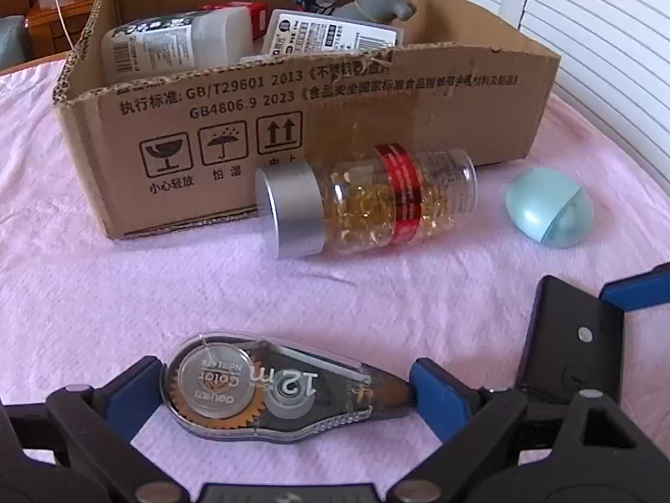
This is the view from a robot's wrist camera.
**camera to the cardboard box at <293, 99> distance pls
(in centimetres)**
Estimated at 16.9 cm.

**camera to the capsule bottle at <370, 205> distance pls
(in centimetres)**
Estimated at 16.8 cm.

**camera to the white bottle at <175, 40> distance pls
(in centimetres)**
Estimated at 22.1 cm.

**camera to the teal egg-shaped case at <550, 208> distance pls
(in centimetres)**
Estimated at 19.3 cm.

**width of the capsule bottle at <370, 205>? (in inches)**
I'd estimate 1.6 in.

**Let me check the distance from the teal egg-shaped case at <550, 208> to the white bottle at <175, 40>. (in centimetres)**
Straight line: 22.0 cm.

